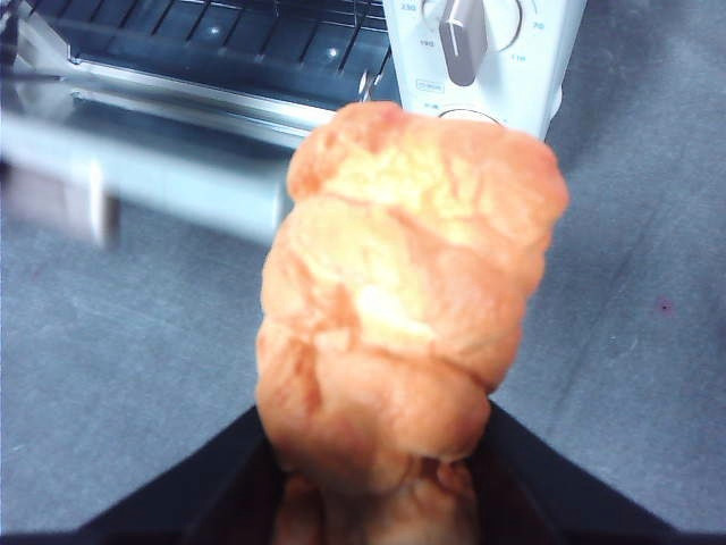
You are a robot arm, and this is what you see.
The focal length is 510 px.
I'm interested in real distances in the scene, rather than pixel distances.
The spot at pixel [399, 368] and the spot at pixel [700, 447] sit about two hundred fifty-four millimetres from each other.
Of the spot at pixel [407, 261] and the spot at pixel [295, 72], nearest the camera position is the spot at pixel [407, 261].
The spot at pixel [399, 368] sits eighty-one millimetres from the camera.
The camera sees the spot at pixel [331, 130] at a depth of ninety-four millimetres.
The segment joining the spot at pixel [331, 130] and the spot at pixel [439, 182] has a length of twenty-three millimetres.
Of the two, the spot at pixel [439, 182] and the spot at pixel [708, 433], the farther is the spot at pixel [708, 433].
The range from the camera to the spot at pixel [700, 447] is two hundred sixty-one millimetres.
distance from the spot at pixel [407, 261] to the spot at pixel [295, 72] is roughly three hundred twenty-eight millimetres
